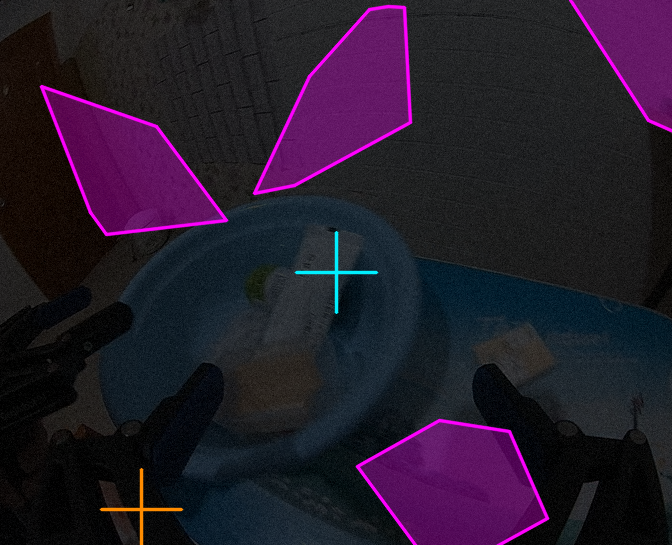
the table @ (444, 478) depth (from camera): 16.1 centimeters
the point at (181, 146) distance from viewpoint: 107.8 centimeters
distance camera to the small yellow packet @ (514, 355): 19.7 centimeters
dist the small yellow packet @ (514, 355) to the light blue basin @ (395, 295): 11.7 centimeters
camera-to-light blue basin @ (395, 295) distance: 18.3 centimeters
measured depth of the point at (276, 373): 21.0 centimeters
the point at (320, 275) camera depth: 23.9 centimeters
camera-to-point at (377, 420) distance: 20.5 centimeters
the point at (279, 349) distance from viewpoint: 22.7 centimeters
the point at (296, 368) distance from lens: 21.0 centimeters
